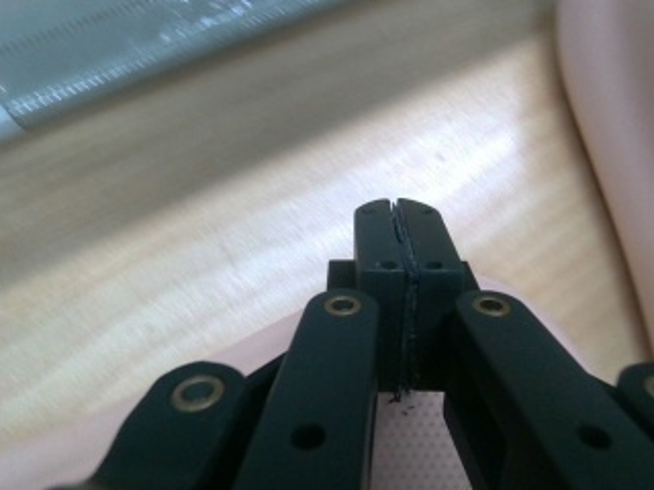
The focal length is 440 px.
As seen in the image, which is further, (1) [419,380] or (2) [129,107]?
(2) [129,107]

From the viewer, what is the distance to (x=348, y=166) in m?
0.145

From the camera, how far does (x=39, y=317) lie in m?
0.129

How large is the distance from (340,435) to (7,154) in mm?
142

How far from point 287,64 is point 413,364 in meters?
0.114

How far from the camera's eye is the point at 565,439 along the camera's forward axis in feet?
0.159

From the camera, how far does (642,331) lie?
0.133 meters

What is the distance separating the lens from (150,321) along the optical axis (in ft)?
0.426

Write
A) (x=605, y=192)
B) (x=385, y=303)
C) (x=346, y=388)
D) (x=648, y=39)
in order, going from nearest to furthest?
(x=346, y=388) < (x=385, y=303) < (x=648, y=39) < (x=605, y=192)

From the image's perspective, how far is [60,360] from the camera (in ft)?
0.414

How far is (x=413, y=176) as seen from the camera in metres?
0.145

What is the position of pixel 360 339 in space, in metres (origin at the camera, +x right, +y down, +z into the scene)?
(0.005, 0.015, 0.069)

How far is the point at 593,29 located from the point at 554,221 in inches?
2.46

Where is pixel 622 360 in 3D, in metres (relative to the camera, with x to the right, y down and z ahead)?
(0.092, 0.036, 0.130)

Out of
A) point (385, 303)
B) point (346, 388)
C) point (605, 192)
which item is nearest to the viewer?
point (346, 388)

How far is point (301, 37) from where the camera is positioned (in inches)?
6.18

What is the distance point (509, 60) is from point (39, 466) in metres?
0.193

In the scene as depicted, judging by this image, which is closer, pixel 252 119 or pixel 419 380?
pixel 419 380

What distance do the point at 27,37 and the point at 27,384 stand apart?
0.109 metres

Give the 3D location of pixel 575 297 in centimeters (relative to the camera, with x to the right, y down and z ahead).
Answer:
(7.9, 1.7, 13.5)

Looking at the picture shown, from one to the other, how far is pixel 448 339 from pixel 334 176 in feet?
0.249

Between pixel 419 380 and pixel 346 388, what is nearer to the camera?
pixel 346 388

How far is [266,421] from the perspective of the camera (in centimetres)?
5.5
